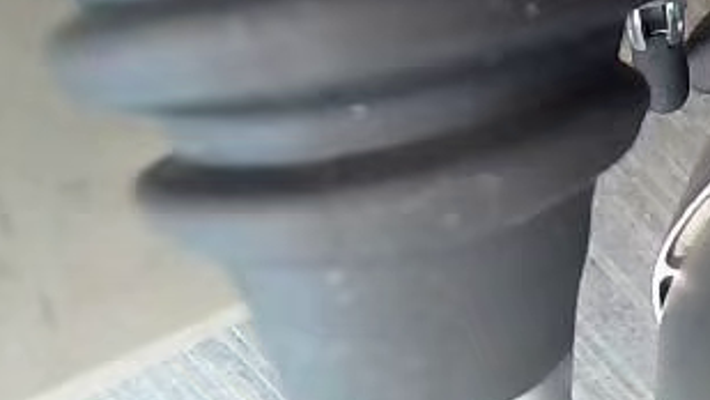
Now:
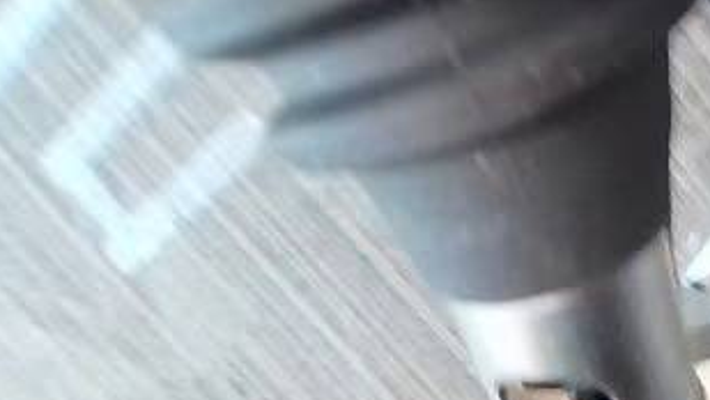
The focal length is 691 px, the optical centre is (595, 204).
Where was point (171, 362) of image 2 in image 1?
out of view
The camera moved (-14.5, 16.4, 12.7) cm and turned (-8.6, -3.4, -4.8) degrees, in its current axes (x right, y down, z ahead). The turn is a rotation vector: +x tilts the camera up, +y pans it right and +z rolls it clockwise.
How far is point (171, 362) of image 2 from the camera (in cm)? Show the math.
Same point in image 1: out of view, so can't triangulate
Depth: about 82.1 cm
